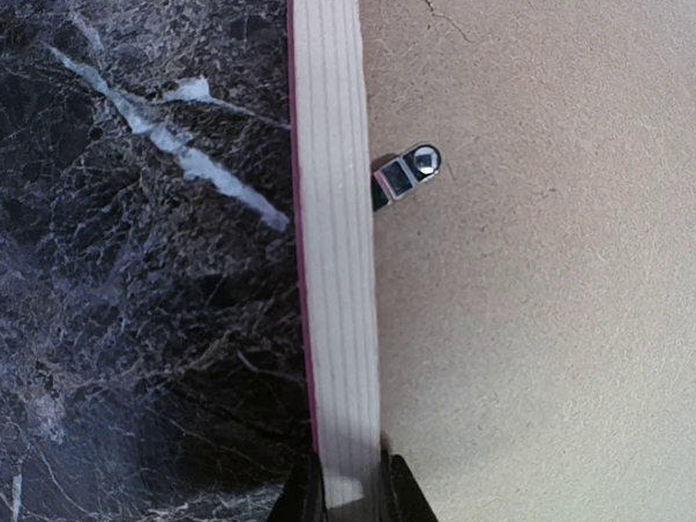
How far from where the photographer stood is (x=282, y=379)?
0.323ft

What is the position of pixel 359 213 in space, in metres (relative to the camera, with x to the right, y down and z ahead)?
(0.002, -0.010, 0.081)

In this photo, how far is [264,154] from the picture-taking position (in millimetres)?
92

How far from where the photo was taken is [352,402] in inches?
3.20

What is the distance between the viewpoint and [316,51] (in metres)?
0.080

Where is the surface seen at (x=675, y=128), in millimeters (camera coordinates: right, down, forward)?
(131, -53, 114)

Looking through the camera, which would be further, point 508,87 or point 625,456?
point 625,456

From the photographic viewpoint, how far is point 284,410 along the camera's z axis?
10.0 cm

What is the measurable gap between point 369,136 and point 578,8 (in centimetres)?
8.9

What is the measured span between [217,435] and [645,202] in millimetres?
151

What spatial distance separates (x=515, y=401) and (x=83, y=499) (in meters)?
0.137

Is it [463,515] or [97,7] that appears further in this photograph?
[463,515]

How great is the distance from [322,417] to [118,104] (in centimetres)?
9.0

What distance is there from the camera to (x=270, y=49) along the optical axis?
3.49 inches

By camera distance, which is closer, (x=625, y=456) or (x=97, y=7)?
(x=97, y=7)

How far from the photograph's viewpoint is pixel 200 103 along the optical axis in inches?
3.42

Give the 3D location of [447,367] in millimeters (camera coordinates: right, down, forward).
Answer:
(26, 27, 98)

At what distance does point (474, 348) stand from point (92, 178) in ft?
0.351

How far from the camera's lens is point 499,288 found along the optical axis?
9.8 cm

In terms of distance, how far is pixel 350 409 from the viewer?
0.081 m
